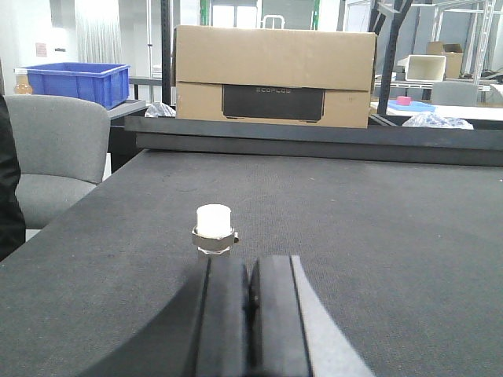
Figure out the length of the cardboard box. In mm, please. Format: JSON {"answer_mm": 459}
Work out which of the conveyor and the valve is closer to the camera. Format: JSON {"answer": "valve"}
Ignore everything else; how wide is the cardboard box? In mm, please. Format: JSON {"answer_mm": 218}
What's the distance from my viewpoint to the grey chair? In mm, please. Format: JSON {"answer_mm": 1128}
